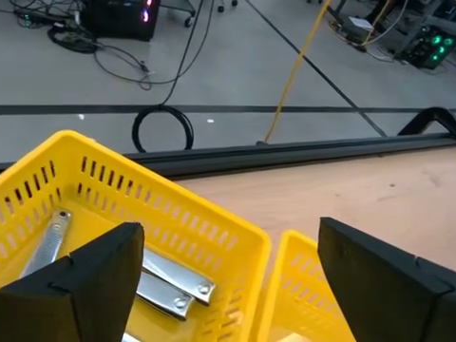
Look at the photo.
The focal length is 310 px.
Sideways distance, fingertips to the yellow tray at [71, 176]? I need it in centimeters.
To be in line with the yellow tray at [71, 176], the fingertips should slide 10.1 centimeters to the left.
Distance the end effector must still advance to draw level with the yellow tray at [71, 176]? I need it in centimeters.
Along the gripper's pointing direction, the yellow tray at [71, 176] lies ahead of the fingertips by 10.4 centimeters.
